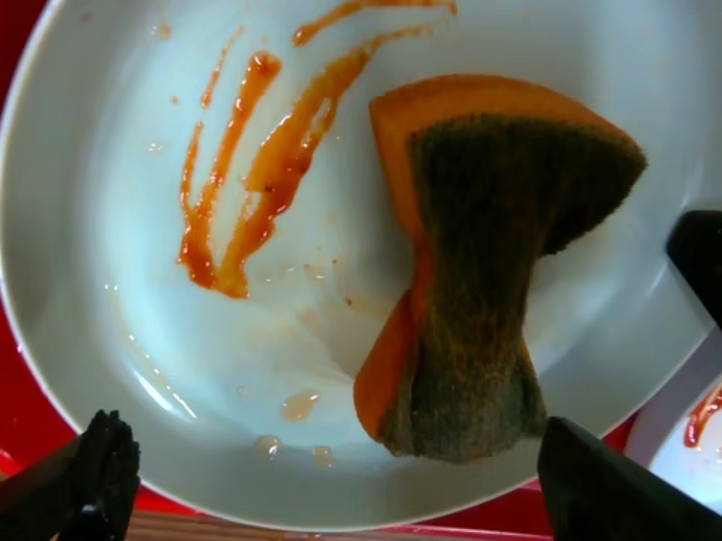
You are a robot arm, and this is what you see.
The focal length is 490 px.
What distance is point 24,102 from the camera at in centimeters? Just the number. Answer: 9.0
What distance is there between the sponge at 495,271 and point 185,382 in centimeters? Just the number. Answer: 9.4
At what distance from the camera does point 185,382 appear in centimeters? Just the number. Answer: 14.2
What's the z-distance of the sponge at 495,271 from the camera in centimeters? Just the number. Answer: 10.7
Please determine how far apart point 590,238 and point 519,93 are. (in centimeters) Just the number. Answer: 6.0
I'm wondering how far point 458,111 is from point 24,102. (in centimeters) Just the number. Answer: 8.4
